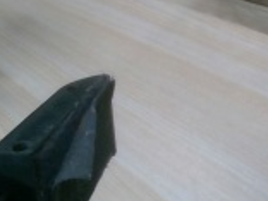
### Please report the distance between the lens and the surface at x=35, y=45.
34.3cm

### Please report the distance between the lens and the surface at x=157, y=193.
19.6cm

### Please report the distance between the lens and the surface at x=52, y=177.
7.4cm

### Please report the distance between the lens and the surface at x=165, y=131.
22.2cm

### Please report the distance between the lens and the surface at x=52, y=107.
8.5cm

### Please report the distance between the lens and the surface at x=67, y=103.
8.6cm

